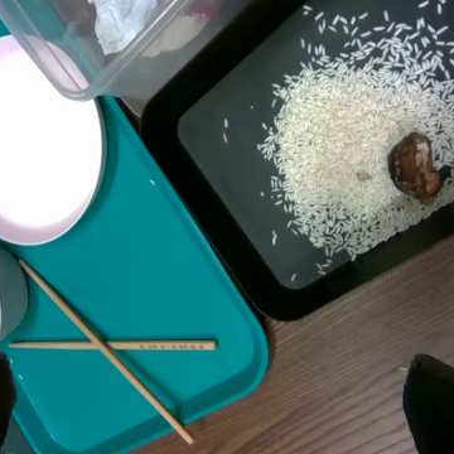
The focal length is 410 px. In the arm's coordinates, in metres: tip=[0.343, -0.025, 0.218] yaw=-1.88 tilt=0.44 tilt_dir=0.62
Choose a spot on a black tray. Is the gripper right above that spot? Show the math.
Black tray: pixel (281, 302)
Going straight down, the gripper lands at: (315, 226)
Offset right in the picture ≈ -0.021 m
Offset up in the picture ≈ -0.059 m
Picture right, in the arm's axes = (cos(yaw), sin(yaw)) = (cos(-1.88), sin(-1.88)) = (-0.304, -0.953)
Picture up, in the arm's axes = (-sin(yaw), cos(yaw)) = (0.953, -0.304)
Move = offset right * picture right + offset up * picture up = -0.021 * (-0.304, -0.953) + (-0.059) * (0.953, -0.304) = (-0.050, 0.038) m
Target = tip + move = (0.343, -0.025) + (-0.050, 0.038) = (0.293, 0.013) m
Distance to move = sqrt((-0.050)^2 + 0.038^2) = 0.063 m
Lined up (within 0.02 m)? 0.063 >= 0.02, so no
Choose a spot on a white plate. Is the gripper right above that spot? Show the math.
White plate: pixel (24, 134)
Going straight down, the gripper lands at: (315, 226)
Offset right in the picture ≈ -0.272 m
Offset up in the picture ≈ 0.069 m
Picture right, in the arm's axes = (cos(yaw), sin(yaw)) = (cos(-1.88), sin(-1.88)) = (-0.304, -0.953)
Picture up, in the arm's axes = (-sin(yaw), cos(yaw)) = (0.953, -0.304)
Move = offset right * picture right + offset up * picture up = -0.272 * (-0.304, -0.953) + 0.069 * (0.953, -0.304) = (0.148, 0.238) m
Target = tip + move = (0.343, -0.025) + (0.148, 0.238) = (0.491, 0.213) m
Distance to move = sqrt(0.148^2 + 0.238^2) = 0.280 m
Lined up (within 0.02 m)? 0.280 >= 0.02, so no
